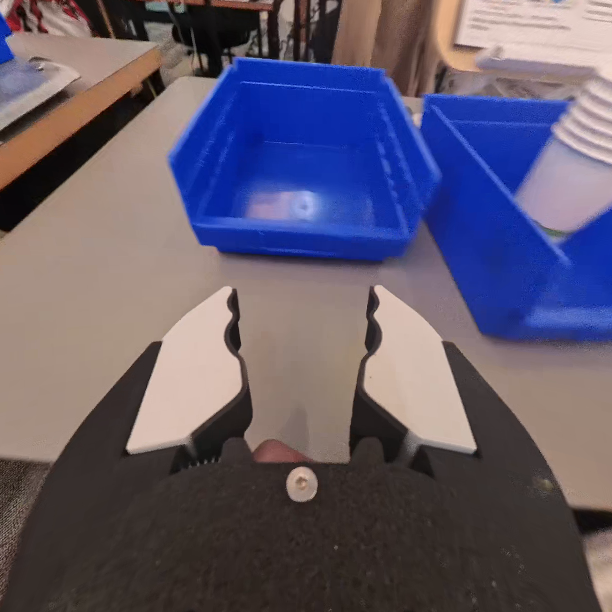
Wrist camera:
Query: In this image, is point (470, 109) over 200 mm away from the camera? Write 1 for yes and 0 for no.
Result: 1
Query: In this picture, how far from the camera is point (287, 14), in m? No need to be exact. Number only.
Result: 2.37
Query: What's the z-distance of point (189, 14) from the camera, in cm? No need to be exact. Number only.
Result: 176
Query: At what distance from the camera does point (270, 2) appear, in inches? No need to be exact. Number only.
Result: 63
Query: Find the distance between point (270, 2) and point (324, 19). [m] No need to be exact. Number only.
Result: 0.42
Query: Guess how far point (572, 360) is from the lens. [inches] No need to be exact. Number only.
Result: 9
